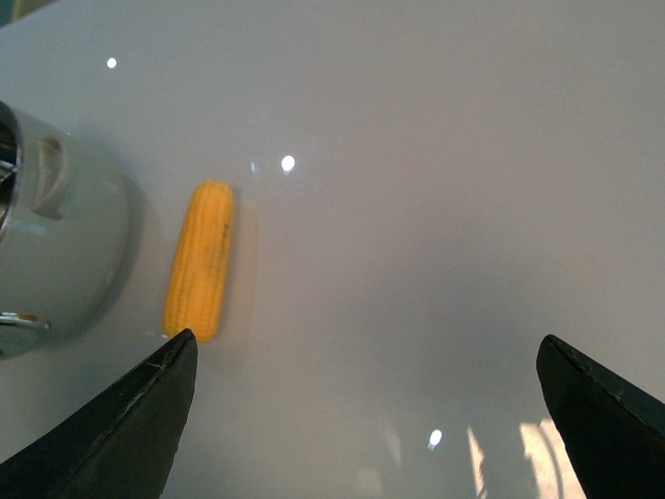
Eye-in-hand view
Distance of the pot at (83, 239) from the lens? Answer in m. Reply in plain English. The pot at (83, 239) sits 0.389 m from the camera.
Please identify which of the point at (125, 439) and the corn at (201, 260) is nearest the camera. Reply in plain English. Of the two, the point at (125, 439) and the corn at (201, 260), the one nearest the camera is the point at (125, 439).
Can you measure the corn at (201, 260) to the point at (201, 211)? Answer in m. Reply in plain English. The corn at (201, 260) and the point at (201, 211) are 0.048 m apart.
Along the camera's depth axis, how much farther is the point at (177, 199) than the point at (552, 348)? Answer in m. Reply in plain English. The depth offset of the point at (177, 199) relative to the point at (552, 348) is 0.374 m.
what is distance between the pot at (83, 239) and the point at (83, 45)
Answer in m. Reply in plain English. The segment joining the pot at (83, 239) and the point at (83, 45) has a length of 0.404 m.
